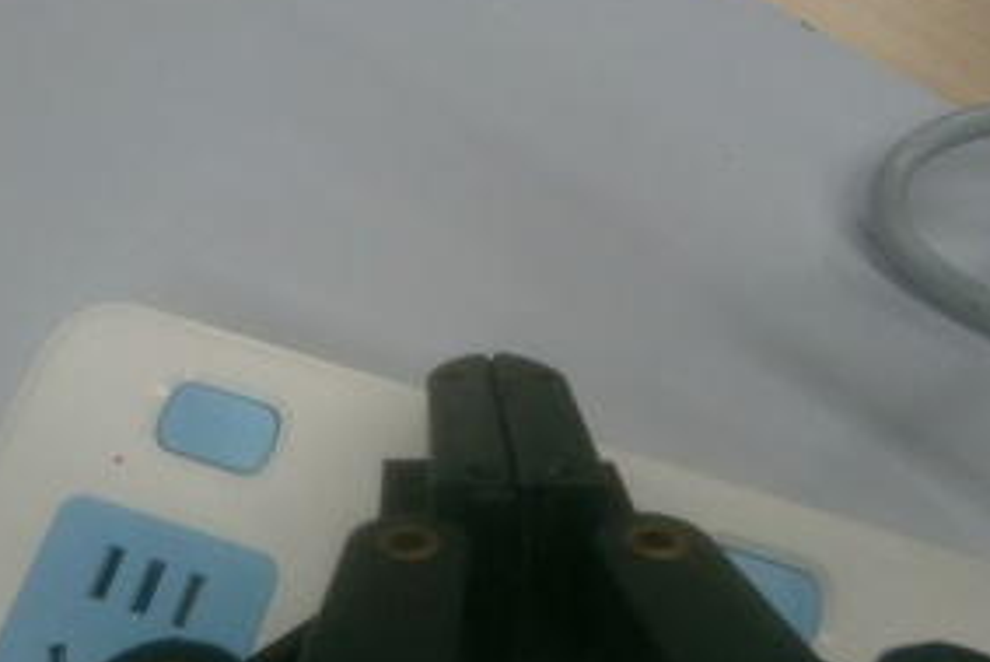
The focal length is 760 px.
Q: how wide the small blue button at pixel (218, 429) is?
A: 0.4 inches
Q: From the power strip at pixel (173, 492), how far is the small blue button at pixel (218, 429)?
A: 0.4 inches
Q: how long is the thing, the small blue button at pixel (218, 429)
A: 0.7 inches
